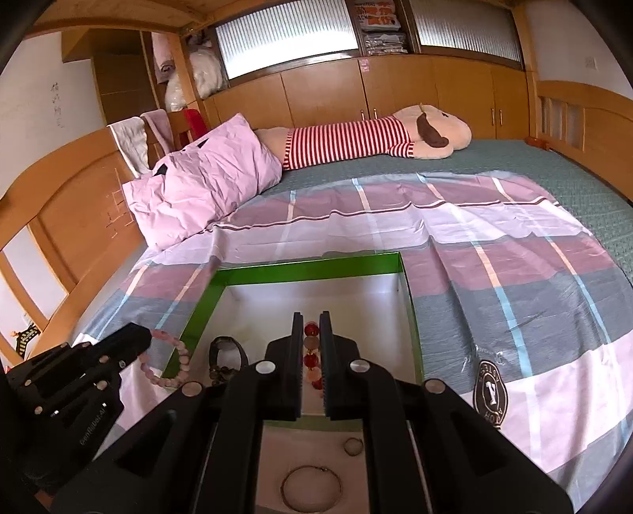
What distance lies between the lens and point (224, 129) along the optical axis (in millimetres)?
763

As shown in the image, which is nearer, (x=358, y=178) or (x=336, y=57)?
(x=358, y=178)

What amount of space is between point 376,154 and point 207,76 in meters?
0.965

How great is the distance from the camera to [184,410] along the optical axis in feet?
0.181

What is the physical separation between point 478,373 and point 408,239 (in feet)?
0.956

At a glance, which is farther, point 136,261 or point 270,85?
point 270,85

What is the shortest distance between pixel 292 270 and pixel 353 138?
0.783 m

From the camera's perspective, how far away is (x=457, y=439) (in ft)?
0.138

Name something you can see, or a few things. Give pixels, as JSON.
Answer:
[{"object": "small ring", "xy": [353, 445]}, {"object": "black bracelet", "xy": [228, 351]}, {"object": "thin bangle", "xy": [311, 488]}]

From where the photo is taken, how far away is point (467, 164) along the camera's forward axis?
69.2 cm

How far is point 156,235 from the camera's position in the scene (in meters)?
0.618

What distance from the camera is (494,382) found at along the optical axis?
0.574 feet

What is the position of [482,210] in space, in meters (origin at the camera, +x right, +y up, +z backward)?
(0.395, 0.111, -0.457)

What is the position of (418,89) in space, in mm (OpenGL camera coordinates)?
(528, 842, -915)

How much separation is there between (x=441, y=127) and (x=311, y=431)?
1.037 meters

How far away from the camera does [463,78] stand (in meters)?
0.819

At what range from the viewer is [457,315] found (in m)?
0.275

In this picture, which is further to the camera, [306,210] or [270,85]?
[270,85]
